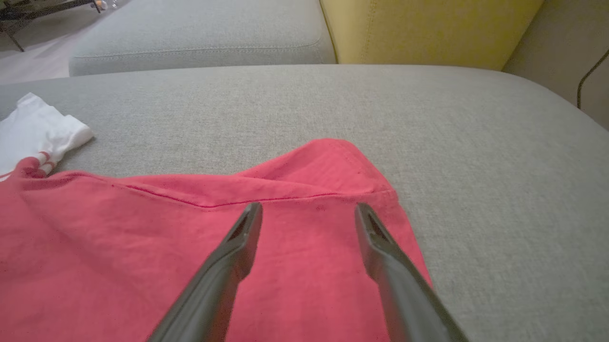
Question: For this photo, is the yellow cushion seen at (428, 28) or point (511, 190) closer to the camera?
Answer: Point (511, 190), it seems.

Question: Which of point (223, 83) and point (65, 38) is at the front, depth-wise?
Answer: Point (223, 83) sits closer.

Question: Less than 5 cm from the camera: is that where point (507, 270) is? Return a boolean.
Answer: False

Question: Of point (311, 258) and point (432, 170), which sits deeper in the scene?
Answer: point (432, 170)

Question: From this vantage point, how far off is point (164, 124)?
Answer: Close to 20.8 cm.

